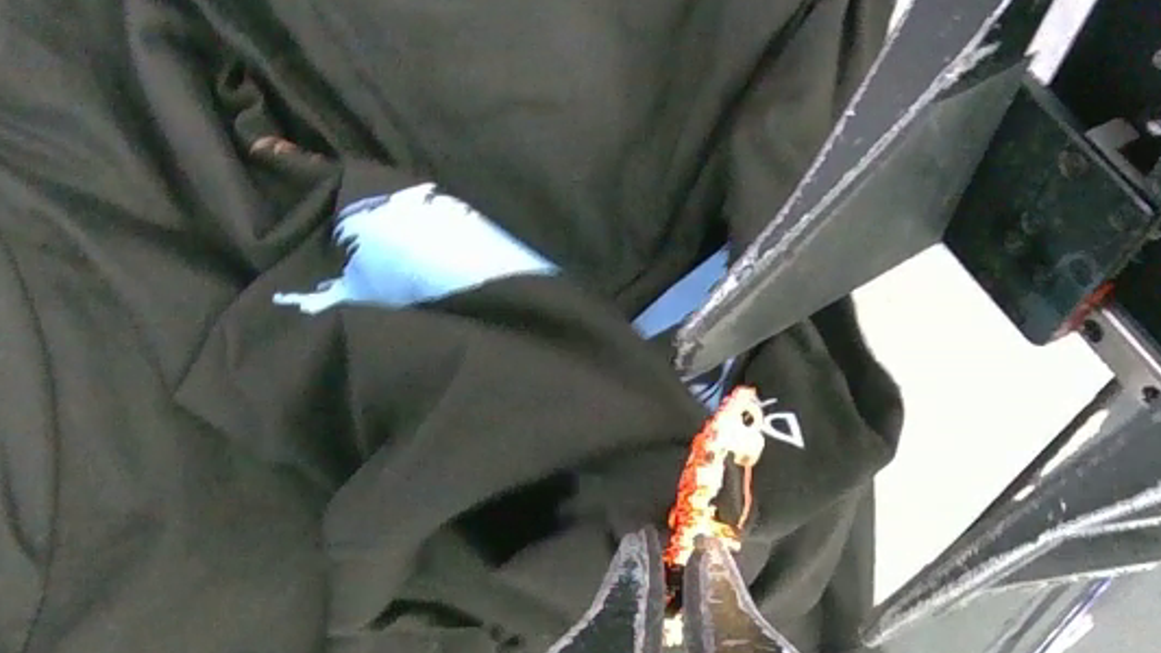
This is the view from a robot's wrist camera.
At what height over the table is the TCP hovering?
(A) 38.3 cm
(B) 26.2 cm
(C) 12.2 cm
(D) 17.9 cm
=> D
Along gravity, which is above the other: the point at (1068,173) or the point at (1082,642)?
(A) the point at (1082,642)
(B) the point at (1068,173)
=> B
